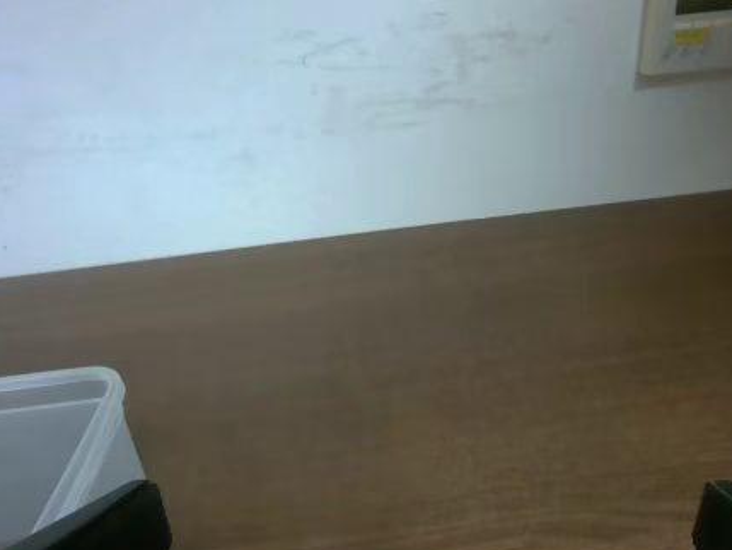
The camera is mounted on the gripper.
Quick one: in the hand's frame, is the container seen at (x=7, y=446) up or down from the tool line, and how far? Down: 4.1 inches.
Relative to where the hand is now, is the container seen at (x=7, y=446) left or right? Left.
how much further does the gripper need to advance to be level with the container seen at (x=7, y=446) About 5.6 inches.
